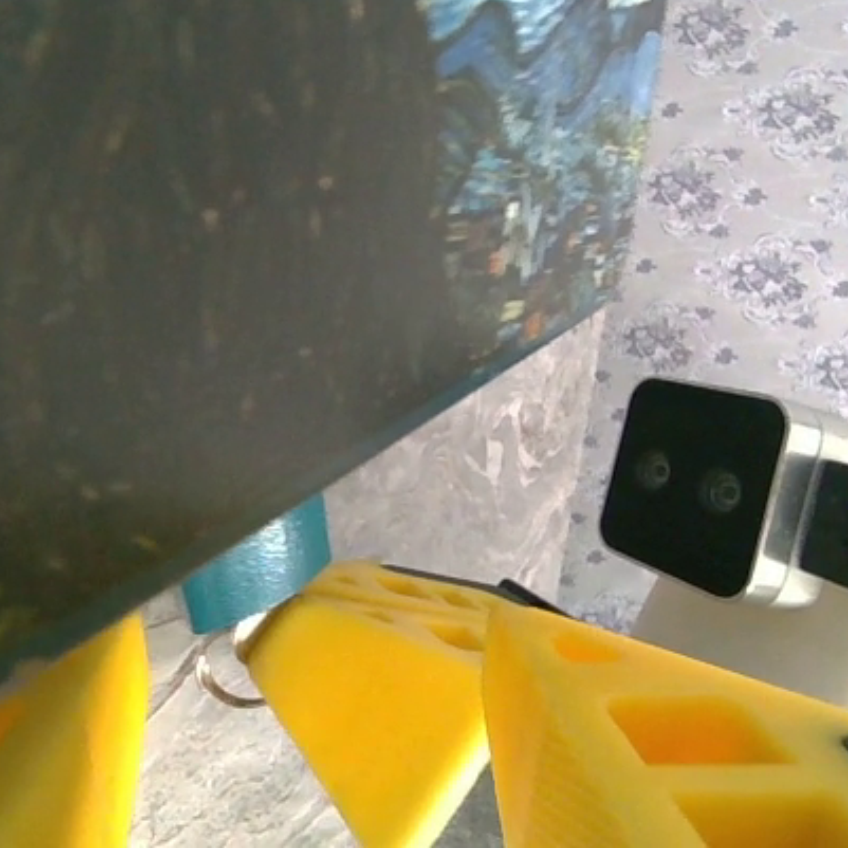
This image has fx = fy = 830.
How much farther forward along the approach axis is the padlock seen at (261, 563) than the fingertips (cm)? ~2.3 cm
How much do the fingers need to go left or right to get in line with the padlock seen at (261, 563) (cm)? left by 0.7 cm
